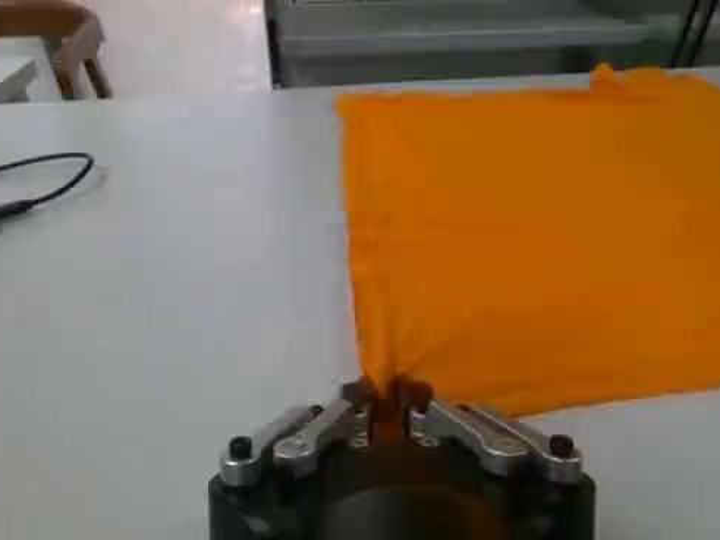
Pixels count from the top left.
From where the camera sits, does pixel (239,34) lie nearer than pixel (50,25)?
Nope
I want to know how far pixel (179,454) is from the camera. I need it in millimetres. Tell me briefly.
Maybe 204 millimeters.
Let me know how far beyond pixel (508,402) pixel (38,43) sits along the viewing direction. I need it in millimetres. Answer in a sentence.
Pixel (38,43) is 1290 millimeters farther back.
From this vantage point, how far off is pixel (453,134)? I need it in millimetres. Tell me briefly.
About 481 millimeters.
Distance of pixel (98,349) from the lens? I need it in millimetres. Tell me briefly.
Looks like 251 millimeters.
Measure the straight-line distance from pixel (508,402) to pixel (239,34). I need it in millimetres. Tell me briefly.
Just about 1638 millimeters.
